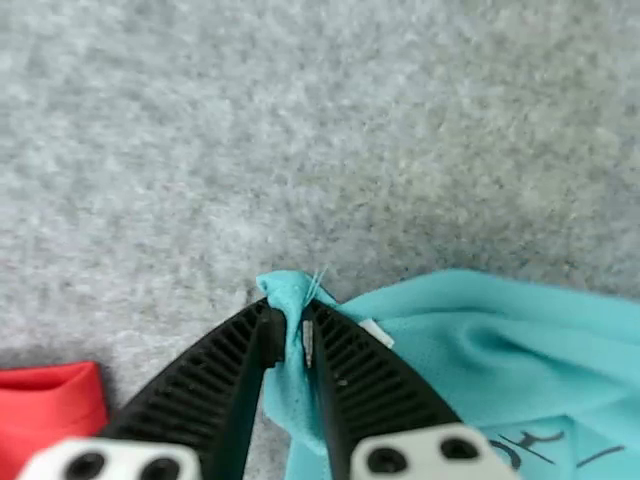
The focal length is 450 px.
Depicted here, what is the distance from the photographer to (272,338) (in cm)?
11.5

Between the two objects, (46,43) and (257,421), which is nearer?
(46,43)

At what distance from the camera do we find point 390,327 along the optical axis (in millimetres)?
122

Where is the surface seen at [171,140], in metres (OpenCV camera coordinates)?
(-0.033, -0.022, 0.110)

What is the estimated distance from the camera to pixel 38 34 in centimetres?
10.1

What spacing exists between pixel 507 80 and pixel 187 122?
7.7 centimetres

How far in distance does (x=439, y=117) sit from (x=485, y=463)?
0.075 meters

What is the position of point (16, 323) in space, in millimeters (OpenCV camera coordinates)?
(-79, 24, 123)

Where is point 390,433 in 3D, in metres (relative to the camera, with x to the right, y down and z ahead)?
(0.014, 0.035, 0.080)

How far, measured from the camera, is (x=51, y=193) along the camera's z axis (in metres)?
0.113

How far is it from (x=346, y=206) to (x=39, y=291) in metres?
0.084

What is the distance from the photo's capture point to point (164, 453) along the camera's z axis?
0.236ft

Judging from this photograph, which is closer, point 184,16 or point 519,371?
point 184,16

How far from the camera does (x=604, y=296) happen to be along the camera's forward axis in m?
0.128

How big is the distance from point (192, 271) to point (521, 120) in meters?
0.091

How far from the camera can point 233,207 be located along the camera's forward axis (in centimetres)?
11.6

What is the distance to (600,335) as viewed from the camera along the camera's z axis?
120 millimetres

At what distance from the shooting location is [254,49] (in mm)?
104

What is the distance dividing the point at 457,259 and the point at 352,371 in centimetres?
4.6

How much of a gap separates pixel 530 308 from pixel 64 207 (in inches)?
4.76
